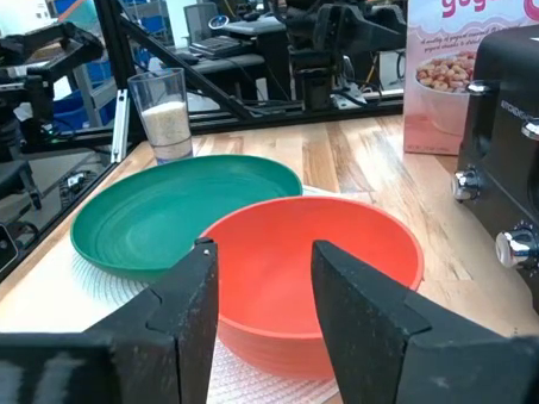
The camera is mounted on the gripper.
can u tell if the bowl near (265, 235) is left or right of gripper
right
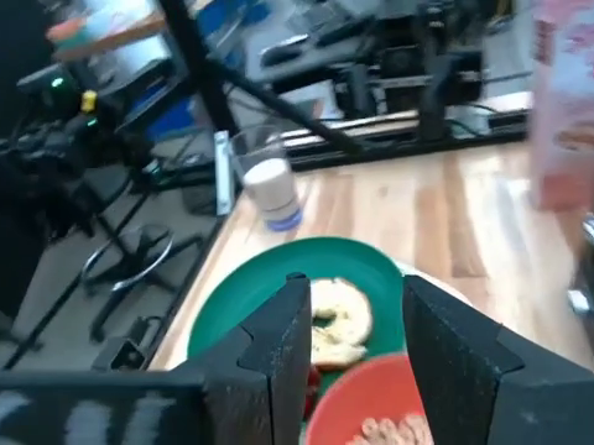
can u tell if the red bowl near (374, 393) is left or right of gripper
right
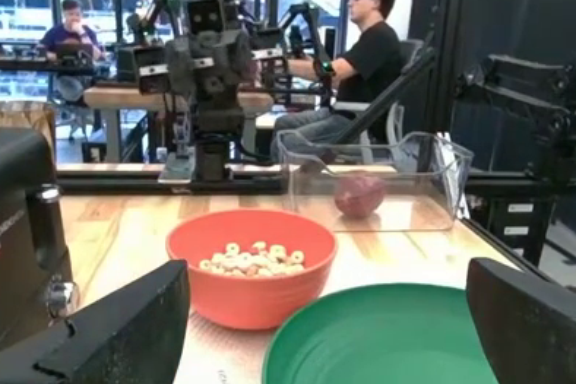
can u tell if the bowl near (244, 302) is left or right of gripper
left
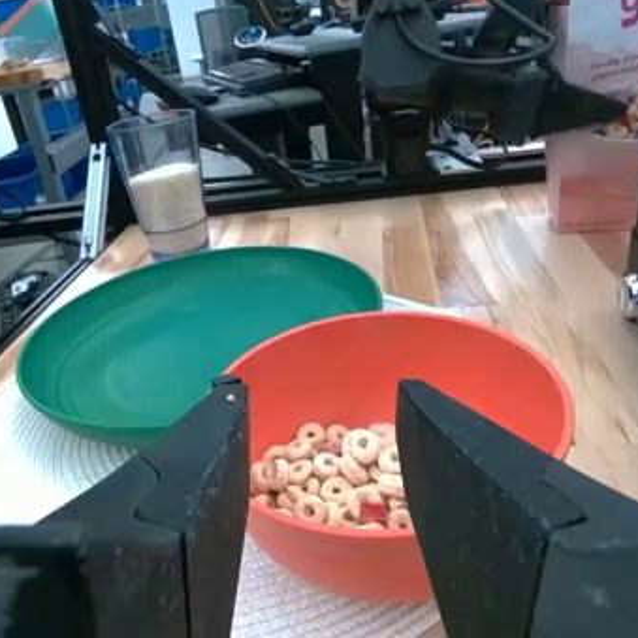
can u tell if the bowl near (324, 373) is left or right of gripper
right
